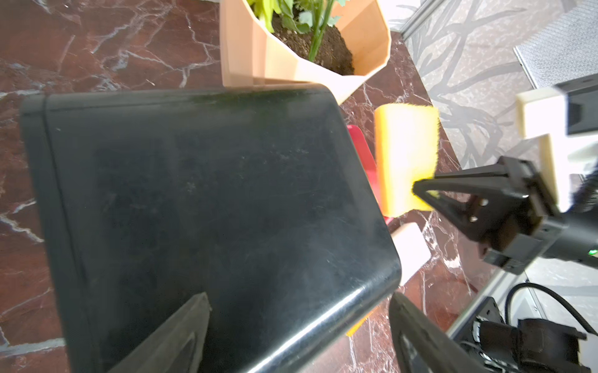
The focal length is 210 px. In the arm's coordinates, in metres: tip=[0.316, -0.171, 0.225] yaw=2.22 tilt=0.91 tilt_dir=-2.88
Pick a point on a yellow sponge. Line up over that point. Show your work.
Yellow sponge: at (408, 123)
Spot straight below the gripper: (276, 296)
Error right in the picture ≈ 0.148 m
Error up in the picture ≈ 0.154 m
Picture right, in the arm's axes = (cos(yaw), sin(yaw)) = (cos(2.22), sin(2.22)) = (-0.605, 0.797)
Picture up, in the arm's axes = (-sin(yaw), cos(yaw)) = (-0.797, -0.605)
Move = error right × picture right + error up × picture up = 0.148 × (-0.605, 0.797) + 0.154 × (-0.797, -0.605) = (-0.212, 0.025) m
Goal = tip + move = (0.316, -0.171) + (-0.212, 0.025) = (0.104, -0.146) m
Distance to move = √((-0.212)² + 0.025²) = 0.213 m
Already lined up (within 0.02 m)? 0.213 ≥ 0.02, so no
